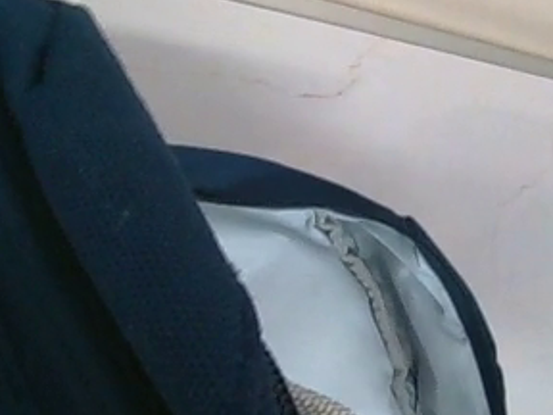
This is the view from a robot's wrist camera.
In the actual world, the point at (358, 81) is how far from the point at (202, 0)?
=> 13.4 cm.
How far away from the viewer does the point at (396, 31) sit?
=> 63.2 cm.
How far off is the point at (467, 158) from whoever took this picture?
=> 61.8 cm.
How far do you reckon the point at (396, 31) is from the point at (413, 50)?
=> 2.2 cm.
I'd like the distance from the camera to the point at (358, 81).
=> 58.8 cm.
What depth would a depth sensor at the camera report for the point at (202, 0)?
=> 54.1 cm.
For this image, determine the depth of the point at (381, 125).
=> 58.4 cm.
